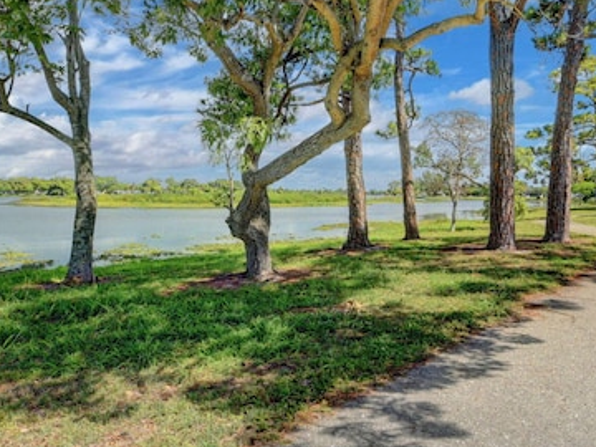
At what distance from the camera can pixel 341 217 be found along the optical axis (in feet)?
132

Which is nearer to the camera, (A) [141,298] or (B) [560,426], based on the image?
(B) [560,426]

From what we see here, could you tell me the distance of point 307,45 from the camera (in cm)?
902

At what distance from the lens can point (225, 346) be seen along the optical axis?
16.5ft

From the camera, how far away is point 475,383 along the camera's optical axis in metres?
3.87

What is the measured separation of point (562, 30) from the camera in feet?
35.9

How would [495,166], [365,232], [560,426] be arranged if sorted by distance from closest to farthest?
[560,426] → [495,166] → [365,232]

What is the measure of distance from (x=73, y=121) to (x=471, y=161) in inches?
525

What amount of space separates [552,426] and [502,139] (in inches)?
339

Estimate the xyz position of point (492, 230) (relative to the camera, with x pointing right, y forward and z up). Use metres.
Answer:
(4.52, 11.03, -0.18)

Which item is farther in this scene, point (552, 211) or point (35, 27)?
point (552, 211)

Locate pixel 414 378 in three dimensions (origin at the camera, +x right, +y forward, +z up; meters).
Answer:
(0.97, 4.04, -1.25)

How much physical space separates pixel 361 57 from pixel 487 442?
444 centimetres

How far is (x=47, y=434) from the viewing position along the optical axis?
355cm

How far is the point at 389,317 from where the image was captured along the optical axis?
5.80 metres

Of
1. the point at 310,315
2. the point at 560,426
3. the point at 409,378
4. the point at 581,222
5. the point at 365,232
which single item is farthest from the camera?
the point at 581,222

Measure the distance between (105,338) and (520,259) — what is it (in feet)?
25.0

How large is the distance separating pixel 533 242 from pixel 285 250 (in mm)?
6765

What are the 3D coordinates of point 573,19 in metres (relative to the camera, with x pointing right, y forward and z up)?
(6.60, 10.83, 4.89)

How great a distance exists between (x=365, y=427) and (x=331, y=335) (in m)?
1.94

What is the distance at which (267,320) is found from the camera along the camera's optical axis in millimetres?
5832

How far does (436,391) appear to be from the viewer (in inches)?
148

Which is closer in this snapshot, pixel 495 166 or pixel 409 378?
pixel 409 378
